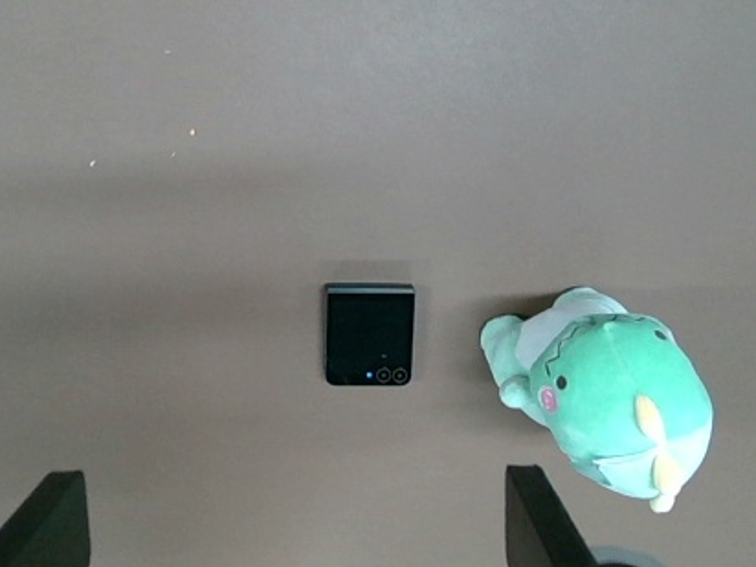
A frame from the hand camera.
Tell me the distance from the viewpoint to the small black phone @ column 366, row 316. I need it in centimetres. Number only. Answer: 56.9
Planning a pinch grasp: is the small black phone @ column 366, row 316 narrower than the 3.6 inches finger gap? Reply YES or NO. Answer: YES
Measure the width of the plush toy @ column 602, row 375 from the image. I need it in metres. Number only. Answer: 0.096
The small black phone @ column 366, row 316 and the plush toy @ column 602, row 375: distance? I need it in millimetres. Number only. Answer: 203
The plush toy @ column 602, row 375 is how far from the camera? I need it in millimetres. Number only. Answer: 418
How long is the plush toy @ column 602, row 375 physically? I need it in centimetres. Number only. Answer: 14.5
